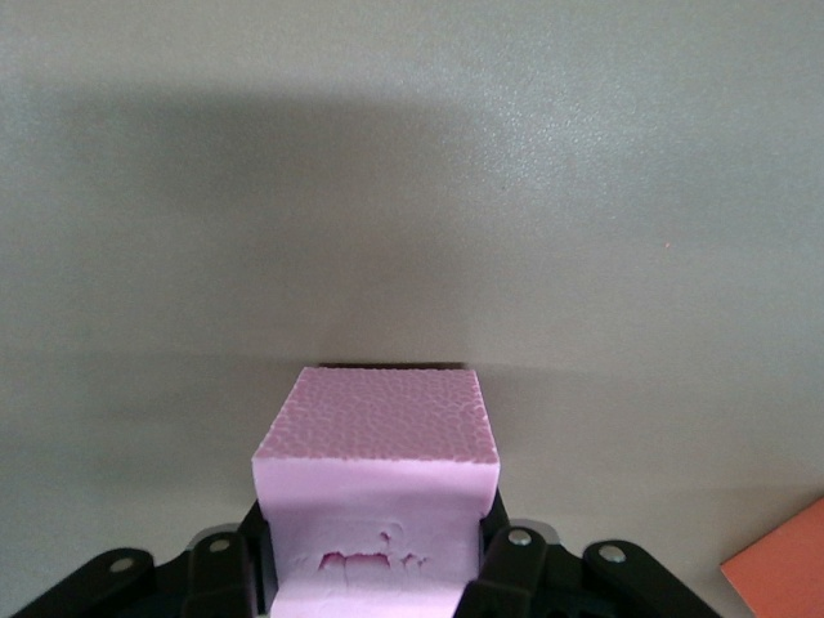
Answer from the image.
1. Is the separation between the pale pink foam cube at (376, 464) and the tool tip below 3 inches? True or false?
True
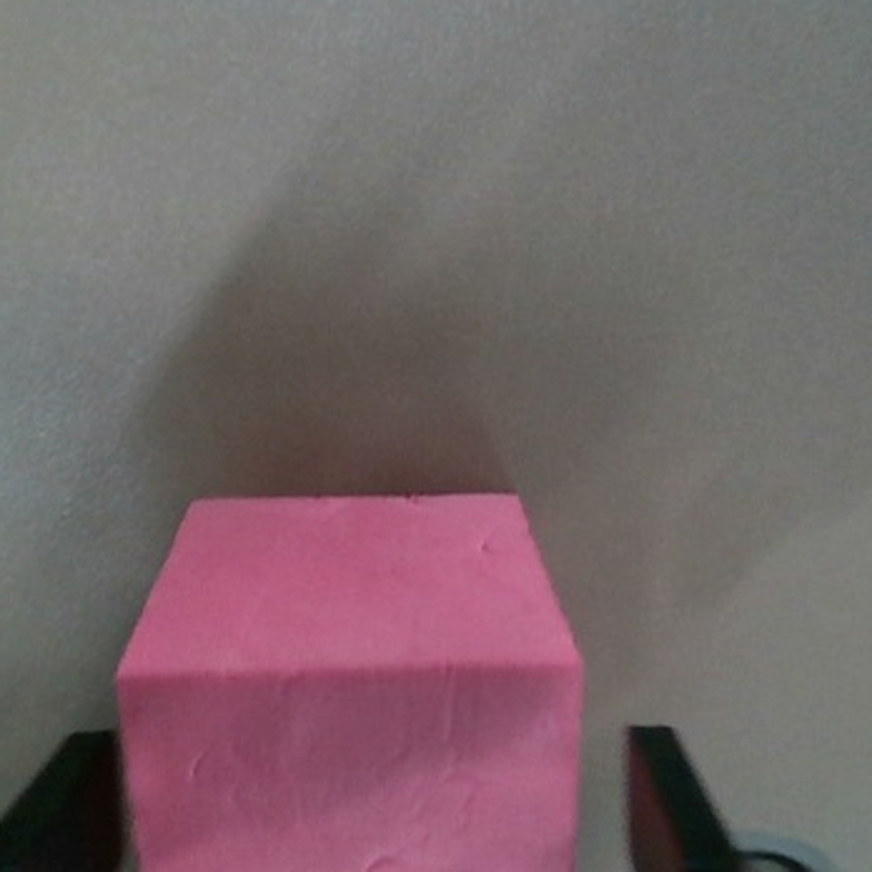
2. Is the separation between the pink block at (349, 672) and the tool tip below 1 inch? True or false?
False
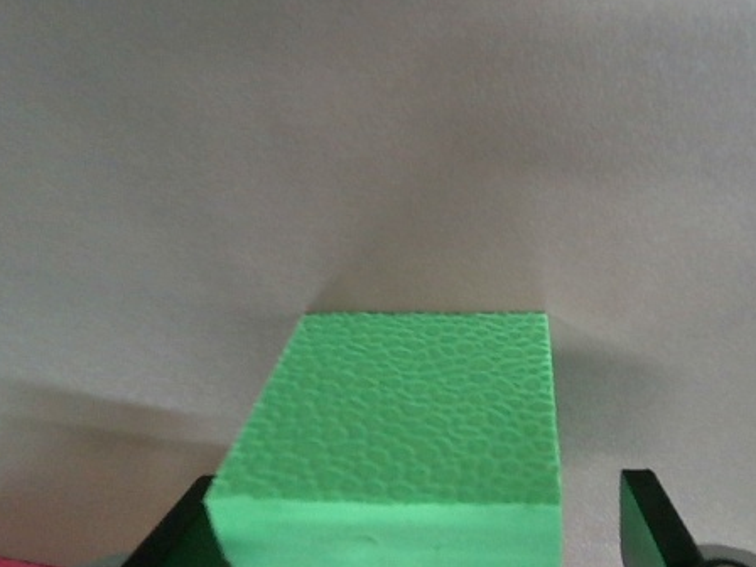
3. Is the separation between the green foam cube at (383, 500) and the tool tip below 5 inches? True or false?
True
